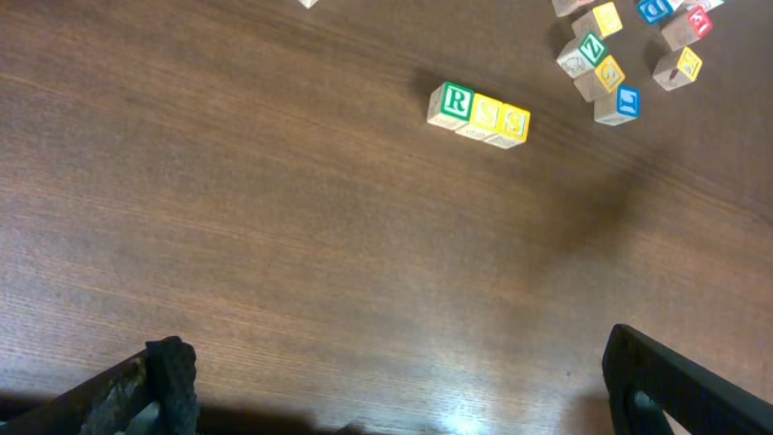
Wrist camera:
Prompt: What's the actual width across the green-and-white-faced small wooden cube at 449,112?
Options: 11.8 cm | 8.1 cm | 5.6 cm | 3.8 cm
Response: 3.8 cm

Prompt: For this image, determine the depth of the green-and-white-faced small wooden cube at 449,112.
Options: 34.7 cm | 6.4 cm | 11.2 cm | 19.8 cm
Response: 34.7 cm

